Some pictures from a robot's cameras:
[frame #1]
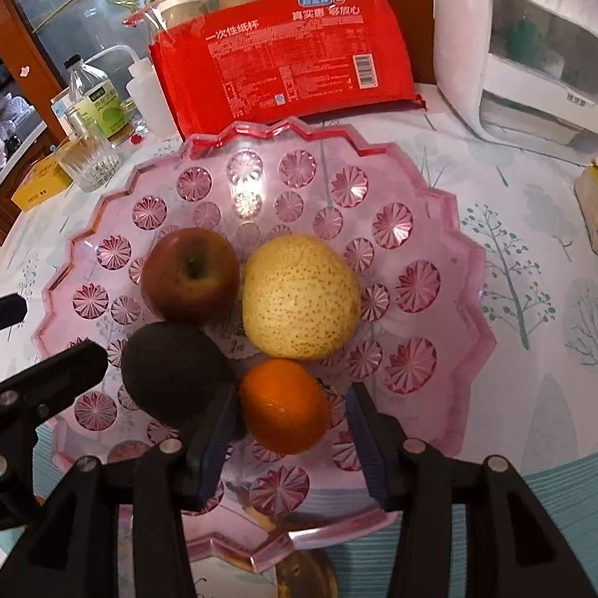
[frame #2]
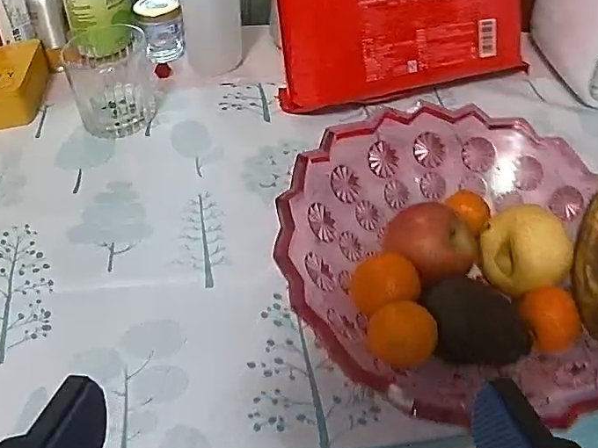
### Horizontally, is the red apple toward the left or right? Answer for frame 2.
right

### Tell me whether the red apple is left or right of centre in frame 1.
left

